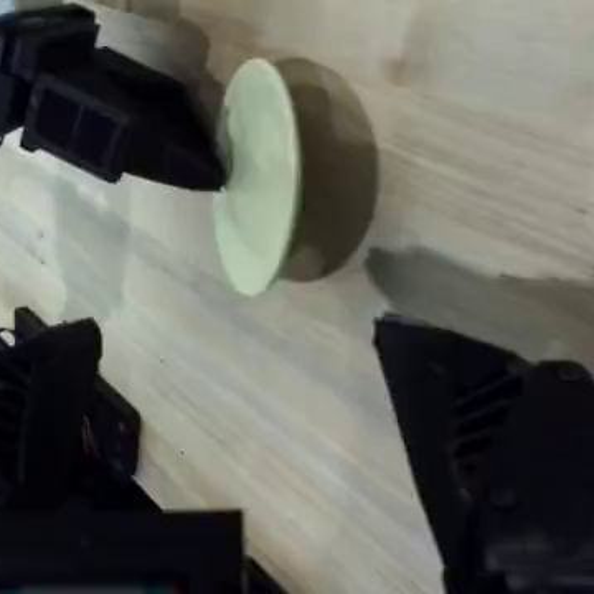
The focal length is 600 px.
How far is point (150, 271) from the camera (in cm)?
42.7
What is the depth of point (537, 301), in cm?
23.6
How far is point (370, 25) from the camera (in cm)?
26.2
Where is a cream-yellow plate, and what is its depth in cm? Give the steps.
Position in the image: (256, 200)
Endpoints: (251, 294), (265, 61)
Apparent size = √((265 - 251)² + (294 - 61)²) = 233 px
Physical size ≈ 11.1 cm
Depth = focal length × physical size / apparent size = 600 × 11.1 / 233 = 28.6 cm
